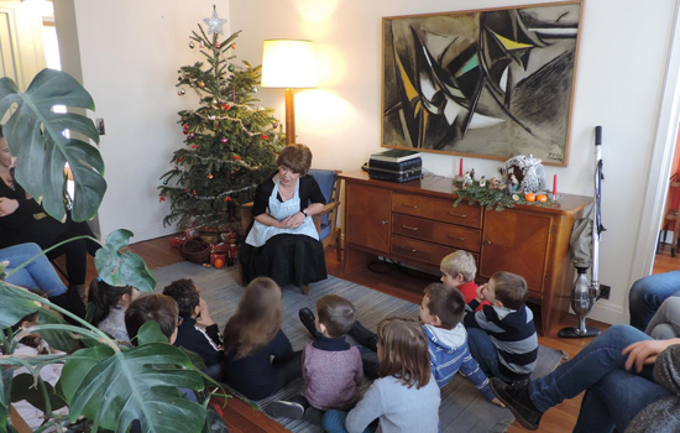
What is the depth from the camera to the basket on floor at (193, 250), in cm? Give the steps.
Edges: (179, 250), (210, 250)
Real size across the line of sight ≈ 26.0 cm
Size in pixels = 210 − 179 = 31 px
Focal length ≈ 500 px
Depth = focal length × real size ÷ size in pixels = 500 × 26.0 ÷ 31 = 419.4 cm
